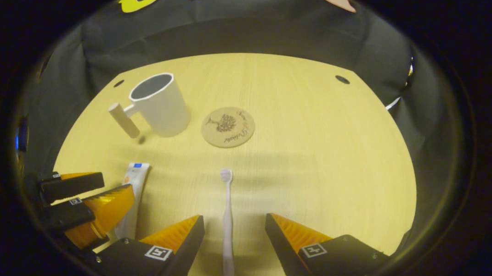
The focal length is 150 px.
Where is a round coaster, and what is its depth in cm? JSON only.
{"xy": [229, 124], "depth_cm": 21.3}
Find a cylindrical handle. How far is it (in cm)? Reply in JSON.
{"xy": [115, 110], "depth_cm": 13.5}
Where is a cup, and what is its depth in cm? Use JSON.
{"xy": [155, 97], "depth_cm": 14.3}
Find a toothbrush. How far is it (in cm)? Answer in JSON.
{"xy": [225, 173], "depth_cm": 17.9}
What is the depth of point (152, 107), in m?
0.153
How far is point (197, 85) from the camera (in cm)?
28.5
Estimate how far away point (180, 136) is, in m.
0.212
